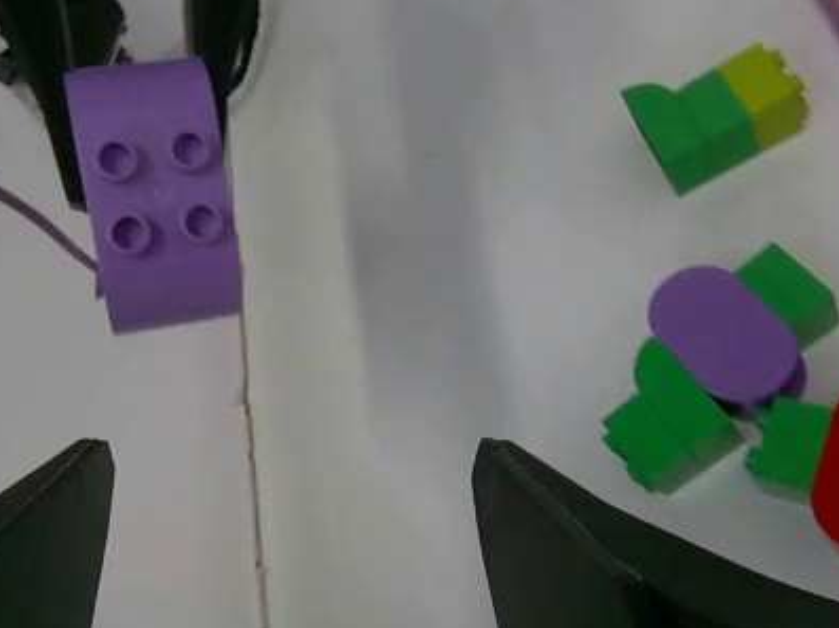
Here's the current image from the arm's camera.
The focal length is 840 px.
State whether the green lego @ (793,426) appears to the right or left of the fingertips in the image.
right
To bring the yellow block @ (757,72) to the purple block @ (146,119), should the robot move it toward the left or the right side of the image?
left
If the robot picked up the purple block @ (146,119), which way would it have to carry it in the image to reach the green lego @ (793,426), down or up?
down
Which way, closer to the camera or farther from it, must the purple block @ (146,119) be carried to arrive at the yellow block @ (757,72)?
farther
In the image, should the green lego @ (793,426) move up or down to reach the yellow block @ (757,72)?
up
